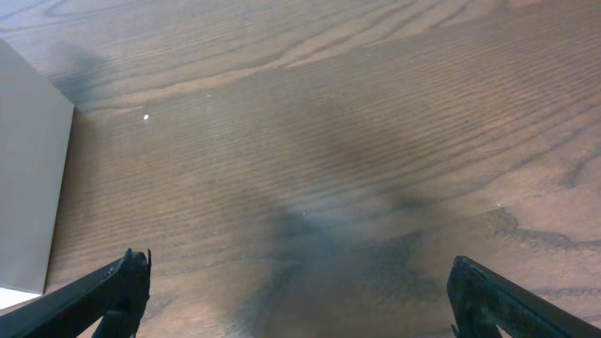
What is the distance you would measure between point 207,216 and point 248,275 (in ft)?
0.177

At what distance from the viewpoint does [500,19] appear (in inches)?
11.11

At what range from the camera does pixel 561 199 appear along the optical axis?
7.41 inches

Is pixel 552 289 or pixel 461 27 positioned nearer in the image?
pixel 552 289

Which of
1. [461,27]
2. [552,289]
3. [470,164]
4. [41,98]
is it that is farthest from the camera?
[461,27]

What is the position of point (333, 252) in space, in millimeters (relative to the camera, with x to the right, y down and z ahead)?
(23, 53, 191)

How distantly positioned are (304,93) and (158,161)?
5.36 inches

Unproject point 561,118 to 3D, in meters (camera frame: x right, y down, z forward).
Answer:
(0.190, -0.035, 0.218)

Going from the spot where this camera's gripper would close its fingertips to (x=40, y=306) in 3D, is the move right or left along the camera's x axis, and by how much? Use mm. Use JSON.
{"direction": "left", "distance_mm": 55}

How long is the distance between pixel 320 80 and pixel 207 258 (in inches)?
6.91

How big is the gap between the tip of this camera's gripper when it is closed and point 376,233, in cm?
11.1

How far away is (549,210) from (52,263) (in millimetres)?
334

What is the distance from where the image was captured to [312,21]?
1.056ft

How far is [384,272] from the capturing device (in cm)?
18.1

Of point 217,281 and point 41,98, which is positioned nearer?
point 217,281

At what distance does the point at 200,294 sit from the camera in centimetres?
18.9

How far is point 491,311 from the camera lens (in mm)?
74

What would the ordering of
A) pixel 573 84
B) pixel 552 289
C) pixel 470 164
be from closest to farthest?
pixel 552 289 → pixel 470 164 → pixel 573 84

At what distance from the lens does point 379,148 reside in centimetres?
22.6

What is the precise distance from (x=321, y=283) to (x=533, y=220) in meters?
0.135

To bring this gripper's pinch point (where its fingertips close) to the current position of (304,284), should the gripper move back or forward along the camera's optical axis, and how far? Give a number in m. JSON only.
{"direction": "forward", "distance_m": 0.089}

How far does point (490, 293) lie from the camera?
0.239 feet

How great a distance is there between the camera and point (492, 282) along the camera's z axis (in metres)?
0.073

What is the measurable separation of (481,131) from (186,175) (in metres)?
0.225

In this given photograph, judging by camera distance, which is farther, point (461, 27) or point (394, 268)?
point (461, 27)

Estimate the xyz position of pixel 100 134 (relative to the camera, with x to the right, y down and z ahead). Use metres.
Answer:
(-0.181, -0.030, 0.276)

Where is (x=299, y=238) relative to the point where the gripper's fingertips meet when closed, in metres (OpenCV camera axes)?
(0.001, 0.011, 0.105)
